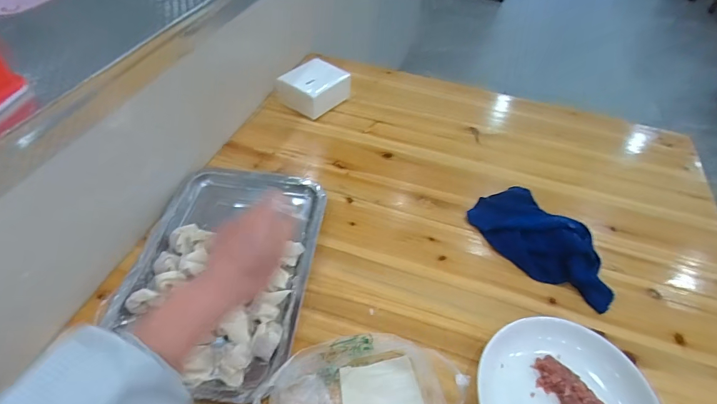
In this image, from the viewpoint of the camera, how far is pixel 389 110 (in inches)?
29.42

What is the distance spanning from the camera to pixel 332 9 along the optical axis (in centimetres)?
227.3

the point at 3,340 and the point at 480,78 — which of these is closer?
the point at 3,340

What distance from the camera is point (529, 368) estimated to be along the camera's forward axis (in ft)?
1.396

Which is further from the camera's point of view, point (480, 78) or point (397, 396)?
point (480, 78)

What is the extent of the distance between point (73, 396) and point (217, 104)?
542 mm

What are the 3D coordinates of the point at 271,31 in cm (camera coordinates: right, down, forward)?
(-17.2, -33.8, 78.7)

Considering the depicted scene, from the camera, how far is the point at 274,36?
2.570 feet

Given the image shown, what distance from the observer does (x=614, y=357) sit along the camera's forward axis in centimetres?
41.3

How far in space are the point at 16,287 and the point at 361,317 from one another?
0.357 metres

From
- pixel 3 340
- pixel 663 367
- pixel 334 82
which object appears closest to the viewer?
pixel 3 340

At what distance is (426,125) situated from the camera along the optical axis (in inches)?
27.97

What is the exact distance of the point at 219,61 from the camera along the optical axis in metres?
0.711

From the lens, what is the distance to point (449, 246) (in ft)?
1.777

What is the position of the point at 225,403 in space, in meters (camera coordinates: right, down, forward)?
(-0.129, 0.194, 0.382)

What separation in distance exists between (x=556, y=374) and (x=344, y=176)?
0.376 metres

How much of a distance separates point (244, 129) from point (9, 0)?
12.74 inches

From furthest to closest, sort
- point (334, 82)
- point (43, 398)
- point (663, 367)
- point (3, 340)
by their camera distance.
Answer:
point (334, 82)
point (663, 367)
point (3, 340)
point (43, 398)

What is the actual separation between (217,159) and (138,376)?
40.6 cm

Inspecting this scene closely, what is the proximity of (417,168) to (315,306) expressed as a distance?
29.0 cm

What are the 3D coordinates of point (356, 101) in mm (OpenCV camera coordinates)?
(-4, -195, 764)

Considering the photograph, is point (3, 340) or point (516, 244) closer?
point (3, 340)

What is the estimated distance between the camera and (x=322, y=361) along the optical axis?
41.0 centimetres
